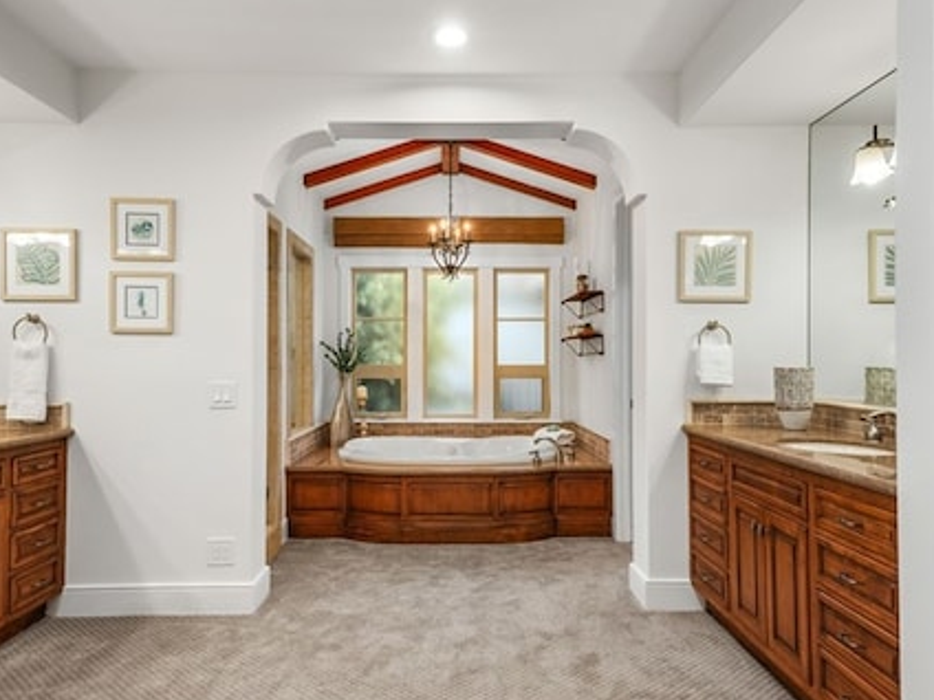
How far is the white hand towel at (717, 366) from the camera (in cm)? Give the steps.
Edges: (714, 345), (714, 387)
Actual size: about 19.9 cm
Size in the image = 387 - 345 = 42 px
Focal length: about 680 px
Depth = focal length * actual size / size in the image = 680 * 19.9 / 42 = 322.2 cm
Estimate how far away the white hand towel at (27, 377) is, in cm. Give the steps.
Edges: (29, 342), (26, 423)
Actual size: about 37.6 cm
Size in the image = sqrt((29 - 26)^2 + (423 - 342)^2) = 81 px
Depth = focal length * actual size / size in the image = 680 * 37.6 / 81 = 315.7 cm
